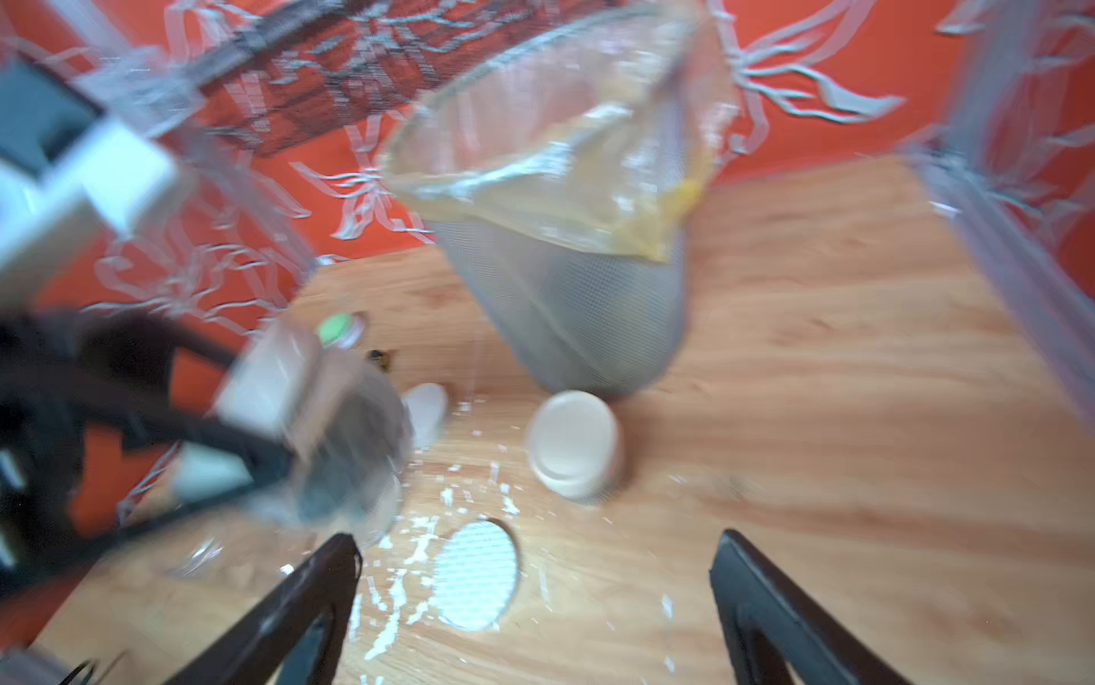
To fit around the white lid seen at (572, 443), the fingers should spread eight centimetres.
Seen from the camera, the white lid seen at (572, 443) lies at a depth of thirty-three centimetres.
